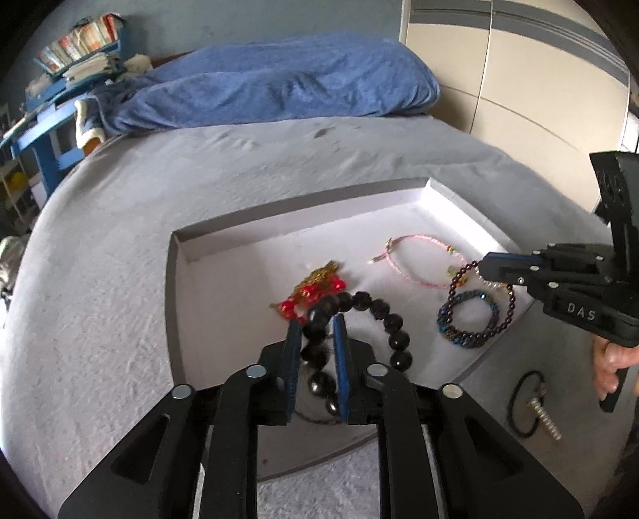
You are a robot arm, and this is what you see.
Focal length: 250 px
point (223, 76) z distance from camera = 613 mm
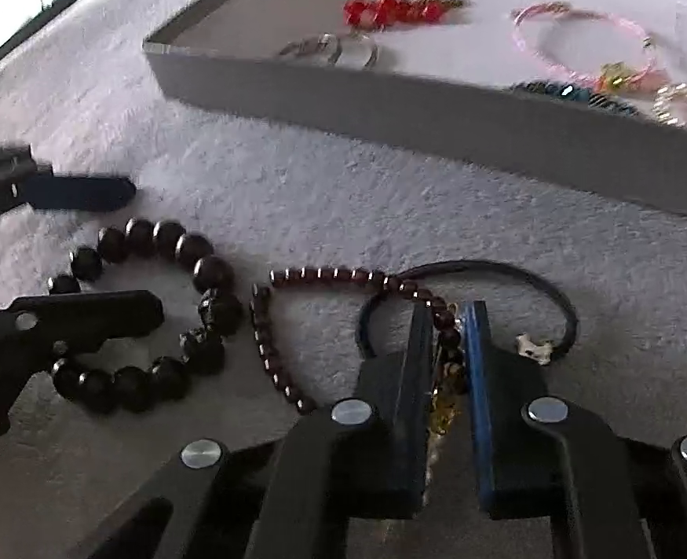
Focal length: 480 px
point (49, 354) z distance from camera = 153 mm
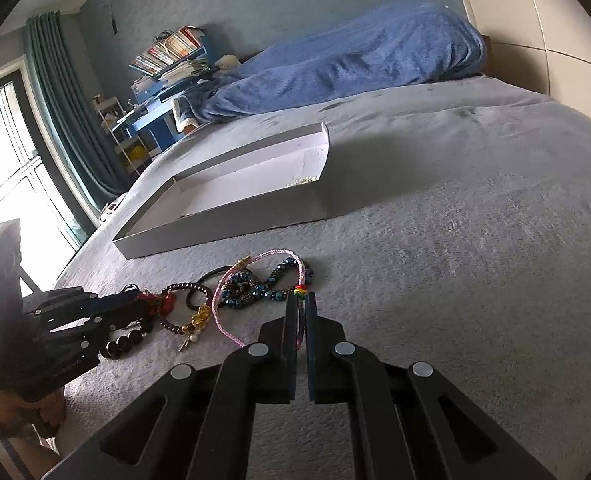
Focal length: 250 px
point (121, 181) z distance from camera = 1748 mm
